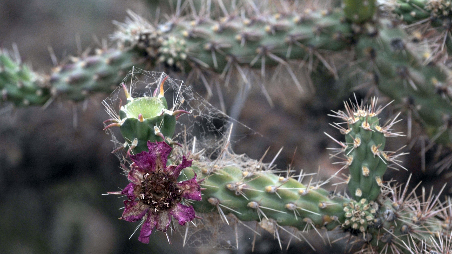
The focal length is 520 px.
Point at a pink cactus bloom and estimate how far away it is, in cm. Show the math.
Pixel: (158, 191)
Edges: (148, 242), (158, 142)
Size in the image = sqrt((158 - 148)**2 + (242 - 142)**2) = 100 px
True size ~ 4.0 cm
Depth = focal length * true size / size in the image = 520 * 4.0 / 100 = 20.8 cm
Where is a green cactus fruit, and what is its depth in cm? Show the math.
Pixel: (145, 119)
Edges: (104, 128), (183, 110)
Size in the image = sqrt((183 - 104)**2 + (128 - 110)**2) = 81 px
True size ~ 3.4 cm
Depth = focal length * true size / size in the image = 520 * 3.4 / 81 = 21.8 cm
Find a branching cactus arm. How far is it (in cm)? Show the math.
Pixel: (314, 202)
Edges: (132, 165), (439, 207)
Size in the image = sqrt((439 - 132)**2 + (207 - 165)**2) = 310 px
True size ~ 15.1 cm
Depth = focal length * true size / size in the image = 520 * 15.1 / 310 = 25.3 cm
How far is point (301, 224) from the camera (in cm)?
25.6
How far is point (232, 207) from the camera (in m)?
0.245
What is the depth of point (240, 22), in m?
0.346
